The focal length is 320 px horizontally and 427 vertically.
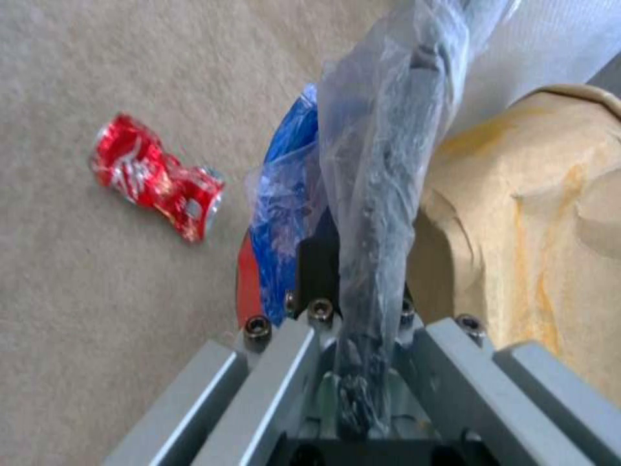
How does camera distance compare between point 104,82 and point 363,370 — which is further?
point 104,82

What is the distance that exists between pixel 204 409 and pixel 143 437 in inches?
0.48

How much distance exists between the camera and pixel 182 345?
1.170ft

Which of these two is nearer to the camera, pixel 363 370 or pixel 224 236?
pixel 363 370

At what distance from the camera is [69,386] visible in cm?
28.5

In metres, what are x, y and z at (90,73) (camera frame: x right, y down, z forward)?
(-0.247, -0.134, 0.351)

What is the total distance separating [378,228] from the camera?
0.088m

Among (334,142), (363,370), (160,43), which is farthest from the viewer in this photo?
(160,43)

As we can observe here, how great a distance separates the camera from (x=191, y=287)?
379 mm

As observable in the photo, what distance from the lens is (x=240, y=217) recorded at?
0.447 metres

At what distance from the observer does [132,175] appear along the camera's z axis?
316 mm

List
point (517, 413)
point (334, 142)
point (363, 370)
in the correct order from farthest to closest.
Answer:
point (334, 142), point (363, 370), point (517, 413)

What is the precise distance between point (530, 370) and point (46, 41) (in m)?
0.449

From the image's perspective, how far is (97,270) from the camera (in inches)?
12.57

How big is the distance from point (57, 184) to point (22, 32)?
12.1 centimetres

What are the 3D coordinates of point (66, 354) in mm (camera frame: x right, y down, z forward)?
(-225, 85, 288)

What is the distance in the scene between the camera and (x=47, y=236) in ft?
0.978

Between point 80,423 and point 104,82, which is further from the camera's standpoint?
point 104,82

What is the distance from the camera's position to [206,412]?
2.74 inches

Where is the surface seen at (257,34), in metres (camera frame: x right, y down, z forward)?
(-0.093, -0.260, 0.551)

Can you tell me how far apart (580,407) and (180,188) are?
34.4 centimetres

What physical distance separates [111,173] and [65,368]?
14.1 cm

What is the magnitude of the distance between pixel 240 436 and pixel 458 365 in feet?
0.163
